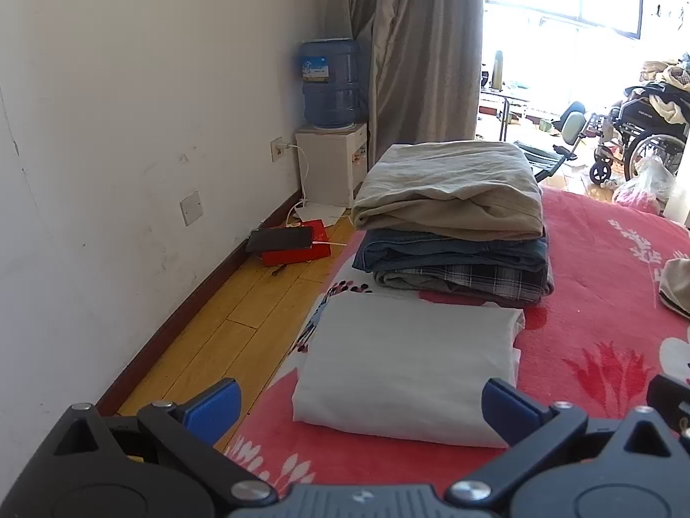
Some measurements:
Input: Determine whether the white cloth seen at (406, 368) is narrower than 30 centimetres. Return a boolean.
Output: True
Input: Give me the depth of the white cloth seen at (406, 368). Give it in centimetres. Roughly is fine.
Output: 36 centimetres.
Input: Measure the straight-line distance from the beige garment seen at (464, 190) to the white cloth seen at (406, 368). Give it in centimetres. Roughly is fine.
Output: 21 centimetres.
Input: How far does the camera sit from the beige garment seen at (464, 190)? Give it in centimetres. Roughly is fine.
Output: 41 centimetres.
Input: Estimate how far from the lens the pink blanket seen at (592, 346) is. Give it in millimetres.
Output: 425 millimetres.
